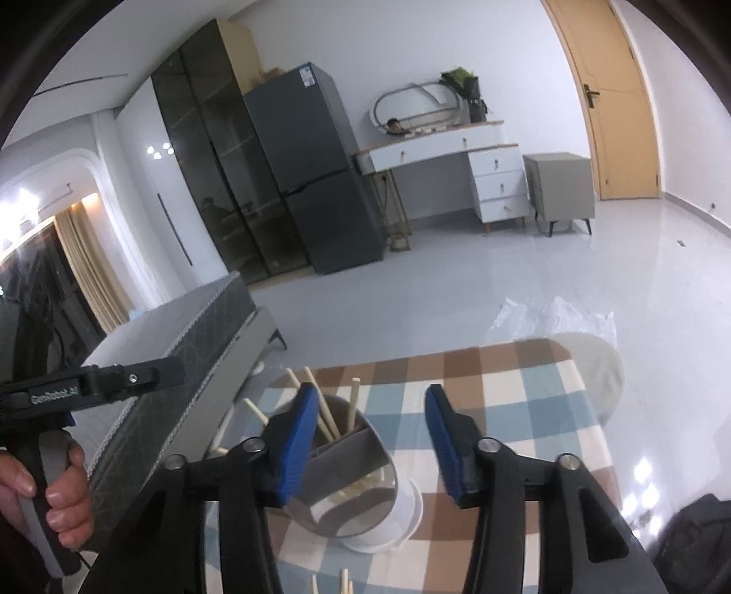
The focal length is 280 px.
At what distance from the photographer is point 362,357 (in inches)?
43.76

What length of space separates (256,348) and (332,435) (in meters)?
0.964

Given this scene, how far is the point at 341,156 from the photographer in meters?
1.446

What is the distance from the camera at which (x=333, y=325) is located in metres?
1.377

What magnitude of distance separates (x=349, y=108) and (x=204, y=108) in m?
1.093

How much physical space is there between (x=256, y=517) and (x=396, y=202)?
7.085ft

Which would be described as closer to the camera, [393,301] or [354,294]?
[393,301]

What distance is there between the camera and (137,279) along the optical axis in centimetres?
210.5

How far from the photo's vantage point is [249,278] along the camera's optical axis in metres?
2.190

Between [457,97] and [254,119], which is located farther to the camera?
[457,97]

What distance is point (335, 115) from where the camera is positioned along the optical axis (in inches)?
53.97

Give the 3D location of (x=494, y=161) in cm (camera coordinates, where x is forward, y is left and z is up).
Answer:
(138.4, -72.7, 93.1)

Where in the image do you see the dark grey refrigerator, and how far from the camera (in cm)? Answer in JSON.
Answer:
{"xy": [315, 183], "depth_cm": 155.5}

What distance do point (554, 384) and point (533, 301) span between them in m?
0.818

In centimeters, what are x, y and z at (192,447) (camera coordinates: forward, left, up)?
(69.9, 57.7, -41.5)

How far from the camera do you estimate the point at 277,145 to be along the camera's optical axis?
1418 millimetres

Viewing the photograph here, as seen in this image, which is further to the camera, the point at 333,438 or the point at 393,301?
the point at 393,301

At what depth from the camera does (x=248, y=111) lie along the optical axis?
1.280 meters
